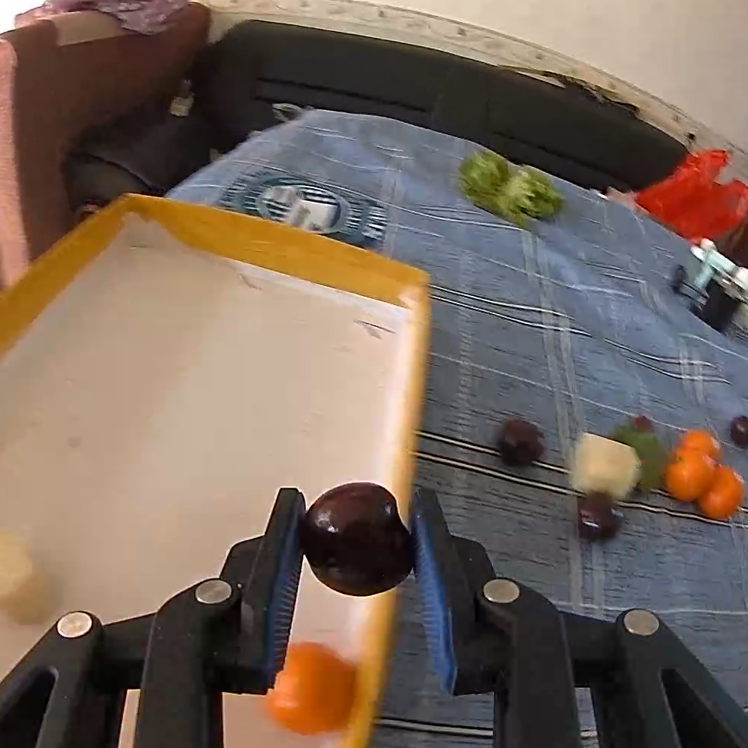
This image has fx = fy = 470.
### Which way, right or left, should the view swing so the shot moves off the pale cream chunk and onto the dark purple round plum?
Right

### If x runs from the photo's left edge rightward, is the pale cream chunk's x minus the dark purple round plum's x negative?
Yes

